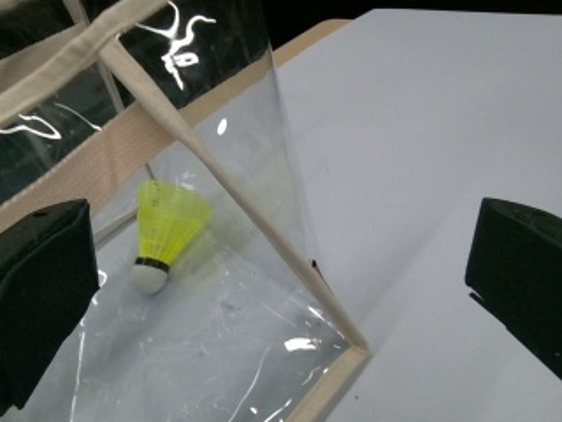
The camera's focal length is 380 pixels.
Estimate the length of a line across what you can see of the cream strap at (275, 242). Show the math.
Real size ~ 20.3 cm
Endpoints: (107, 47), (367, 348)
Size in the image = sqrt((367 - 107)**2 + (348 - 47)**2) = 398 px
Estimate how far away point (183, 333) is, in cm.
25.9
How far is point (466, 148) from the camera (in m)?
0.331
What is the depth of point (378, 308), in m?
0.241
